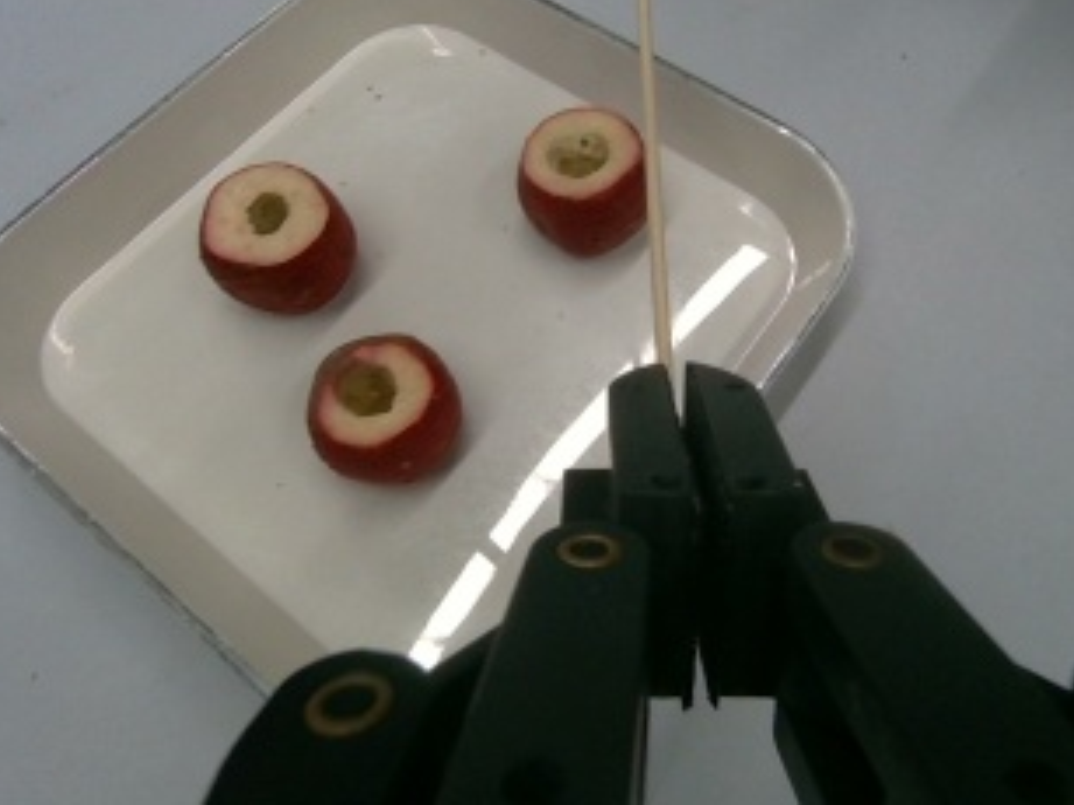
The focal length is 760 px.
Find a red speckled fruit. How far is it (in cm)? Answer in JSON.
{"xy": [274, 236], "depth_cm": 15.5}
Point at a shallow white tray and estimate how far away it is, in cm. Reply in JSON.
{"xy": [138, 383], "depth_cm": 16.5}
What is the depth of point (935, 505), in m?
0.153
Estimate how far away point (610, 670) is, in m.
0.055
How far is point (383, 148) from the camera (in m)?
0.188
